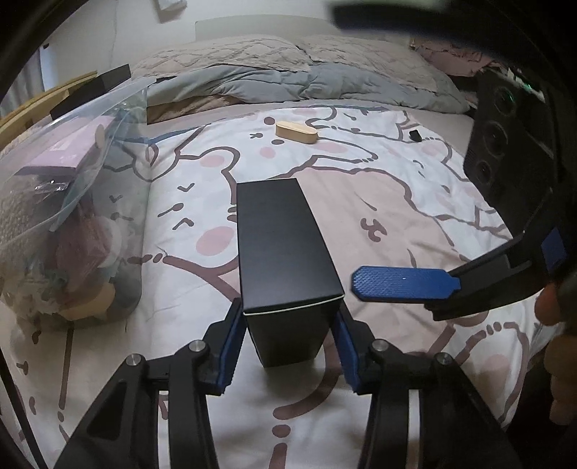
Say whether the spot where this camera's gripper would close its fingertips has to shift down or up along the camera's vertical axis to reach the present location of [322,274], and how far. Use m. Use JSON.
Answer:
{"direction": "up", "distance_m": 0.023}

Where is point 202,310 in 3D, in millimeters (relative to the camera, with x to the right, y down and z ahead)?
(-77, 58, 190)

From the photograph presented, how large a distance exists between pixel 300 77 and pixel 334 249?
0.714 metres

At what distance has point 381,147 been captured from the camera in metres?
0.406

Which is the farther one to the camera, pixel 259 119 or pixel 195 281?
pixel 259 119

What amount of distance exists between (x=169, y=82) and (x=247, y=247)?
2.461ft

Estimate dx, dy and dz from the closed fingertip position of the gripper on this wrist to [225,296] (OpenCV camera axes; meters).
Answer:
(-0.057, 0.012, 0.069)

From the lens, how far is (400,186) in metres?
0.310

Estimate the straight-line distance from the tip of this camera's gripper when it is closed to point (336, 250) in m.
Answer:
0.117

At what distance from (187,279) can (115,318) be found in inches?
3.88

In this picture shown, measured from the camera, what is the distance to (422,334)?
0.166m

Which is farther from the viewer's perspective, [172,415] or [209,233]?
[209,233]

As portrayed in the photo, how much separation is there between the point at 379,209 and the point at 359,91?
2.384 feet

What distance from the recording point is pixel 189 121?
0.547 m

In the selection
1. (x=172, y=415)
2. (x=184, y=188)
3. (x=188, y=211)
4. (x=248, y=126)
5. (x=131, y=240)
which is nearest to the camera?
(x=172, y=415)

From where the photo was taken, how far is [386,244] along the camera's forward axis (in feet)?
0.755

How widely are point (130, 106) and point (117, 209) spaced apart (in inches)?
5.37

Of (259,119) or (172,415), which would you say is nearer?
(172,415)

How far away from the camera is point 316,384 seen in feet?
0.482

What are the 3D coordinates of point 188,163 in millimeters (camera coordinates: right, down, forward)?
(-183, -157, 367)

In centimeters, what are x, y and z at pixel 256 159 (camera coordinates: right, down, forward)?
(-5.0, -14.7, 35.0)

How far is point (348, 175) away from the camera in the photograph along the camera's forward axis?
0.325 meters

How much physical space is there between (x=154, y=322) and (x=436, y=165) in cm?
55.0

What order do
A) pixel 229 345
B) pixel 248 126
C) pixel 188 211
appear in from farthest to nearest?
pixel 248 126, pixel 188 211, pixel 229 345

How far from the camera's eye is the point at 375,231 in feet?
0.802

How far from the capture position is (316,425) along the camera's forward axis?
0.123 meters

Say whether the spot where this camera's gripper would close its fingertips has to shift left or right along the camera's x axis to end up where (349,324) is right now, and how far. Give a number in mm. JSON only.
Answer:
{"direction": "right", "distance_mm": 28}
